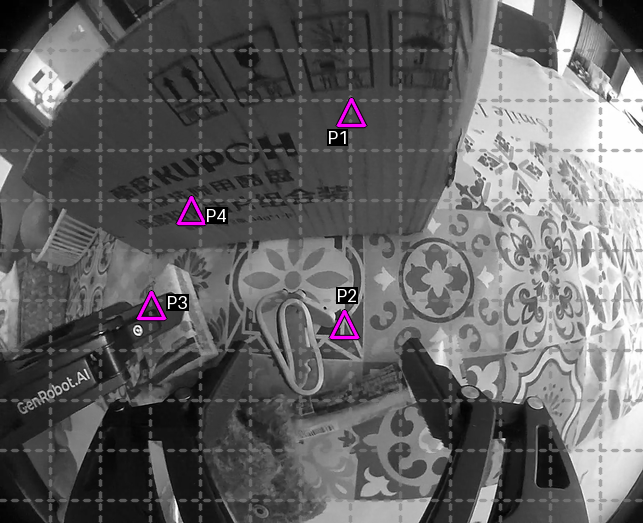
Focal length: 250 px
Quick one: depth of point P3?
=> 10.3cm
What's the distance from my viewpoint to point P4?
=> 11.9cm
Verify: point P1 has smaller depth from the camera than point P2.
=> yes
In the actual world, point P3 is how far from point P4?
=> 5.5cm
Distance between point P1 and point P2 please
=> 11.5cm
